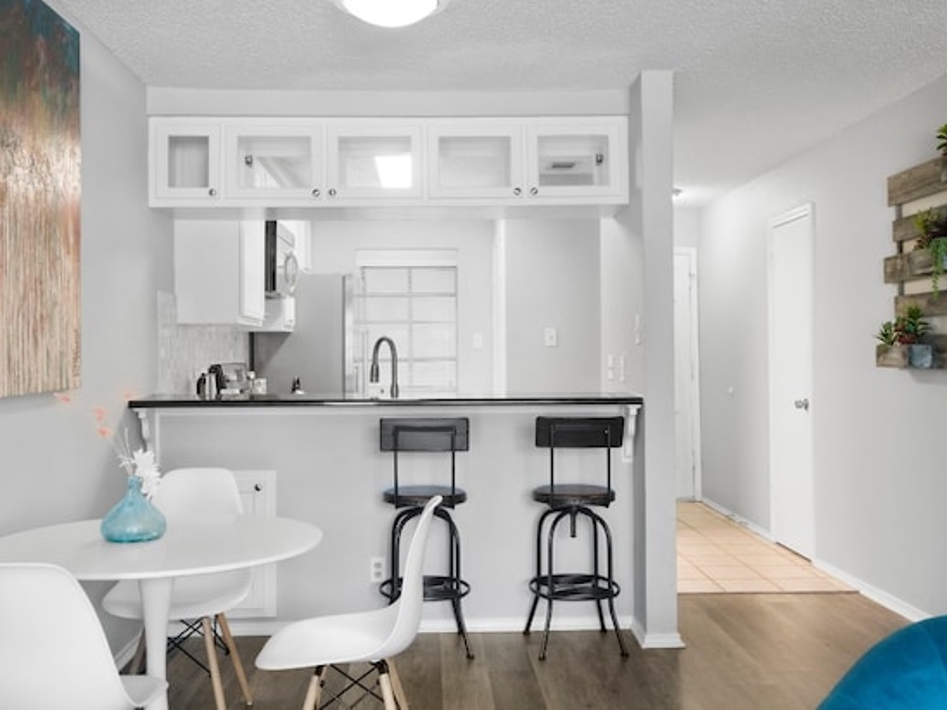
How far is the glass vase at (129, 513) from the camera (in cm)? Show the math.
Edges: (132, 476), (132, 543)
Real size ~ 18.6 cm
Size in the image = 543 - 476 = 67 px
Focal length ~ 860 px
Depth = focal length * real size / size in the image = 860 * 18.6 / 67 = 238.7 cm
